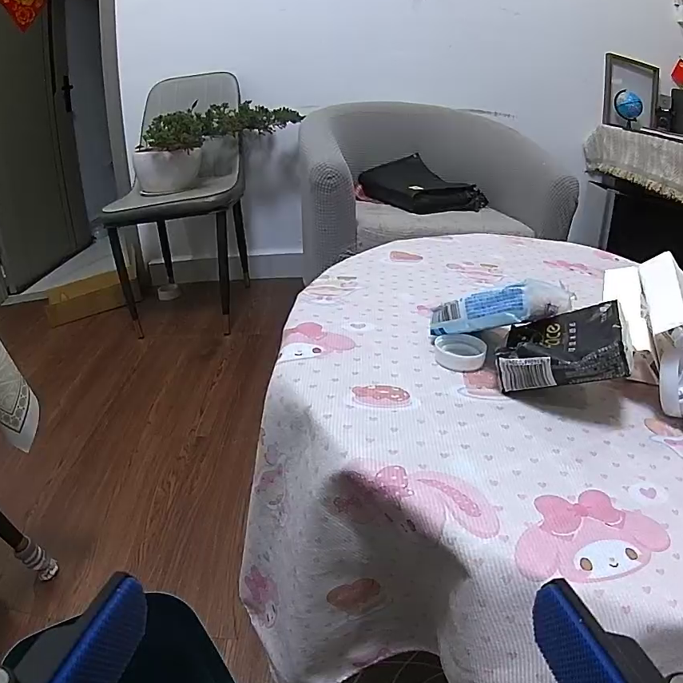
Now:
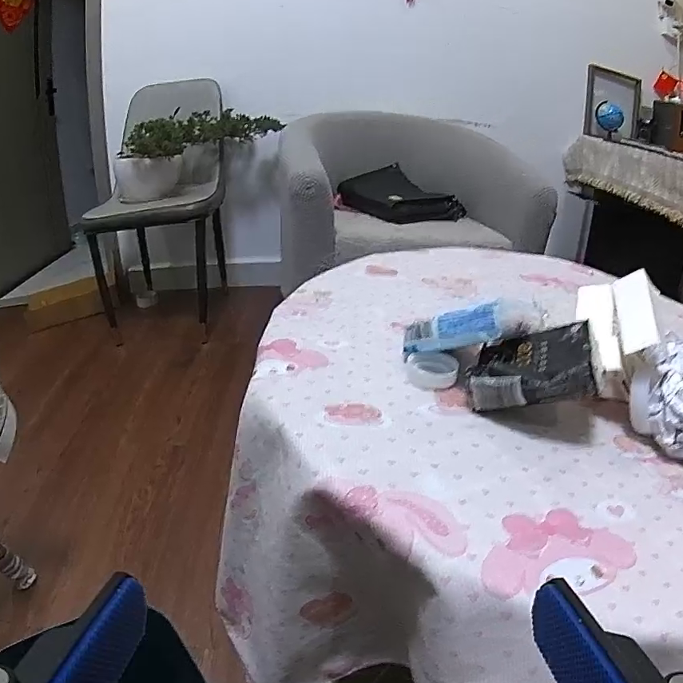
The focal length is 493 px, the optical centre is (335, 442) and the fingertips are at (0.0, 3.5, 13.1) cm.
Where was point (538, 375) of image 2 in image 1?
[567, 355]
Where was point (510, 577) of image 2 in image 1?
[544, 559]
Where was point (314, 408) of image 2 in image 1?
[341, 390]
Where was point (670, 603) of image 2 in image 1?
out of view
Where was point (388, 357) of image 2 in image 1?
[415, 339]
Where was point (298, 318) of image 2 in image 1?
[323, 302]
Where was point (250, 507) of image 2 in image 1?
[275, 492]
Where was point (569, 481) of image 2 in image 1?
[601, 463]
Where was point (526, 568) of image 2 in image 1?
[559, 550]
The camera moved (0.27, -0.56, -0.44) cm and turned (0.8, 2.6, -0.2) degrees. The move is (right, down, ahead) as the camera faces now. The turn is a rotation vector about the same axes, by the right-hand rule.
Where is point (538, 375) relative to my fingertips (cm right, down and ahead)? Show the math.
Same point in image 1: (567, 355)
Lens distortion: too large to triangulate
Estimated depth ≈ 23.1 cm
Right of the camera ≈ 10.2 cm
Down from the camera ≈ -3.4 cm
Offset = (right, down, depth) - fingertips = (10.2, -3.4, 23.1) - (0.0, 3.5, 13.1) = (10.2, -6.9, 10.0) cm
Between the fingers? no
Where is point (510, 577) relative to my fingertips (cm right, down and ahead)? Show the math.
Same point in image 1: (544, 559)
Lens distortion: significant, but it mostly cancels in the depth
Corrected for the turn = (544, 559) rotated by (-0.8, -2.6, 0.2) degrees = (518, 565)
Disparity in y = 565 - 577 = -12 px
Pixels from centre = 565 - 442 = 123 px
Depth = (focal length · move down - pixels from centre · move ahead) / disparity = (493 · (-0.56) - 123 · (-0.44)) / (-12) = (-276.08 - (-54.12)) / (-12) = -221.96 / (-12) = 18.5 cm
Right of the camera ≈ 7.1 cm
Down from the camera ≈ 5.4 cm
Offset = (right, down, depth) - fingertips = (7.1, 5.4, 18.5) - (0.0, 3.5, 13.1) = (7.1, 1.9, 5.4) cm
Between the fingers? no
